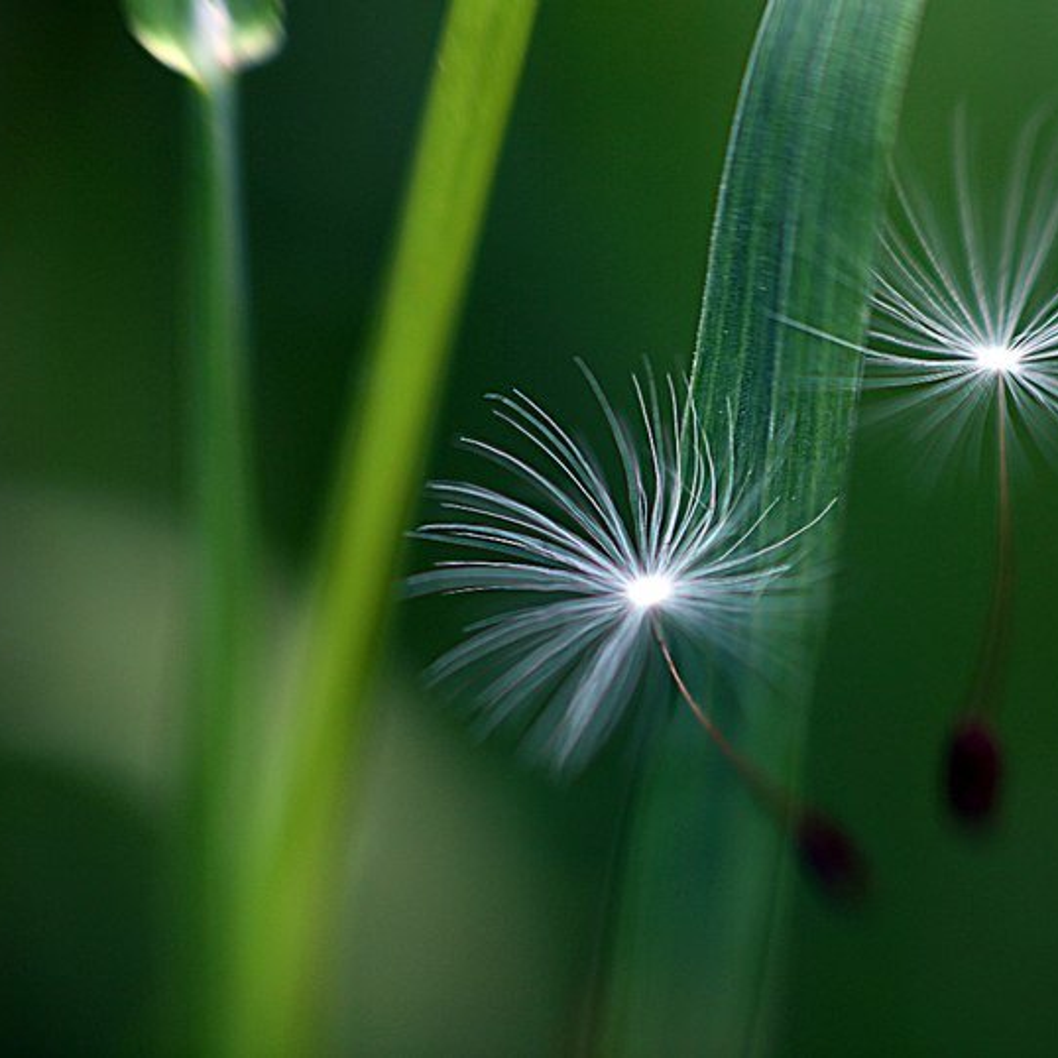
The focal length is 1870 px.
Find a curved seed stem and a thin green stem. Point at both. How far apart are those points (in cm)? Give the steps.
Curved seed stem: pixel (1003, 579), depth ≈ 4.6 cm
Thin green stem: pixel (219, 526), depth ≈ 3.7 cm
Gap across the image ≈ 1.7 cm
Depth gap = 4.6 - 3.7 = 0.9 cm
Straight-line distance = sqrt(gap across the image^2 + depth gap^2) = sqrt(1.7^2 + 0.9^2) = 1.9 cm
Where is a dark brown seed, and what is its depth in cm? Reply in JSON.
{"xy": [972, 771], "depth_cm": 3.6}
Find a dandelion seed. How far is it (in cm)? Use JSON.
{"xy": [1029, 360], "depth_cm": 3.8}
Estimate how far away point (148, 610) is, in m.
0.048
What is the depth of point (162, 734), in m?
0.047
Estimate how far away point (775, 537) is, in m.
0.034
